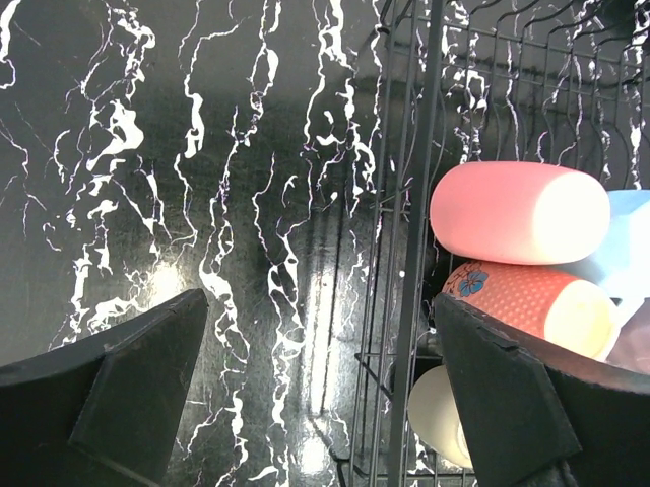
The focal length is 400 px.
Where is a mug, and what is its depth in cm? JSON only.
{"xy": [551, 304], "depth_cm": 23.2}
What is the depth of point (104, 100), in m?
0.30
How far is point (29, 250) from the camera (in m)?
0.29
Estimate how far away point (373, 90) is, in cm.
34.6
